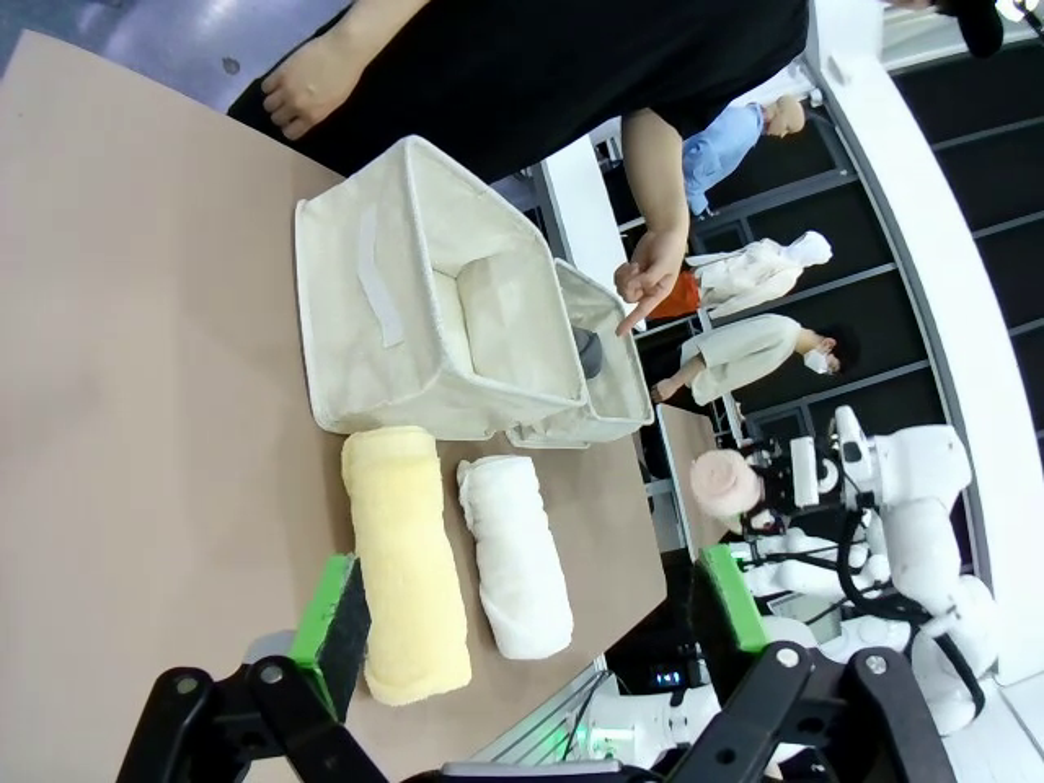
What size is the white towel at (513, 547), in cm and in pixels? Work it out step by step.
Actual span ~ 20.6 cm
Opposite edges: (495, 457), (537, 658)
Apparent span = sqrt((537 - 495)**2 + (658 - 457)**2) = 205 px
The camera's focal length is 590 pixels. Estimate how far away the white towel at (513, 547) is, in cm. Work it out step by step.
Depth = focal length * actual span / apparent span = 590 * 20.6 / 205 = 59.3 cm
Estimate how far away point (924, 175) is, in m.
3.554
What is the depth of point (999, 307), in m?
3.275
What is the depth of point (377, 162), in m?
0.465
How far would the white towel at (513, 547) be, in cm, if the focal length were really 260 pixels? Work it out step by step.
Depth = focal length * actual span / apparent span = 260 * 20.6 / 205 = 26.1 cm
